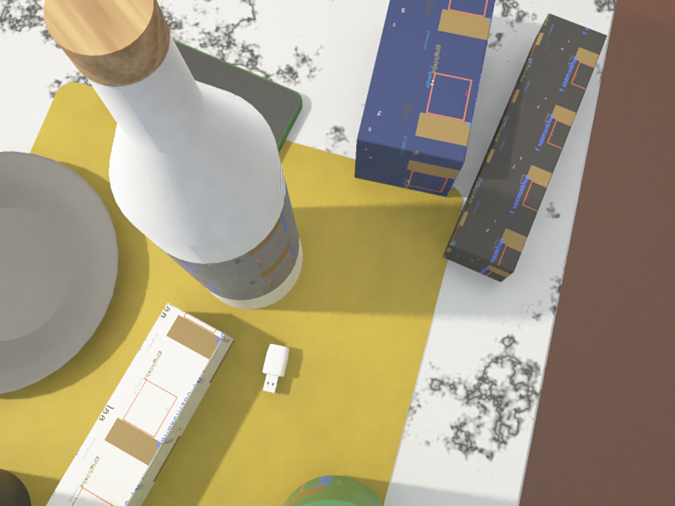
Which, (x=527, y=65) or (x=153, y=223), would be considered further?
(x=527, y=65)

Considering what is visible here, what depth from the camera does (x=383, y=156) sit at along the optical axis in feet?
1.40

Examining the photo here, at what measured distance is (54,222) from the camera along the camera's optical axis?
0.47 m

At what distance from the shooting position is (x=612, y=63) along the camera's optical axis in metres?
1.42

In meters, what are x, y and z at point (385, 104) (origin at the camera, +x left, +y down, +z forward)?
(-0.031, -0.098, 0.416)

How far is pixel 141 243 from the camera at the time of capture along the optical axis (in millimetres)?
468

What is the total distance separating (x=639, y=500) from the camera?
1.20m

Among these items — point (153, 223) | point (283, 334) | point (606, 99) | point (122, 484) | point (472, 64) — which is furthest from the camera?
point (606, 99)

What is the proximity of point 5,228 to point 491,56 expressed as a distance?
39.5cm

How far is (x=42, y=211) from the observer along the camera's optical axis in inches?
18.46

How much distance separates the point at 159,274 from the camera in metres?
0.46

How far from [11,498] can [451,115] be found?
0.38 m

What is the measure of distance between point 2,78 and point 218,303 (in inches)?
10.01

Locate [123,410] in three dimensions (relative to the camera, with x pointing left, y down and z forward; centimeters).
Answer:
(13.5, 10.0, 40.0)

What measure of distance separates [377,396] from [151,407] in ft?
0.50

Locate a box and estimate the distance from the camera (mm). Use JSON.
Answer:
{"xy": [525, 149], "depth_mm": 445}

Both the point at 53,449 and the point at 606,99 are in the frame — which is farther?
the point at 606,99

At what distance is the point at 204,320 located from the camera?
454 mm
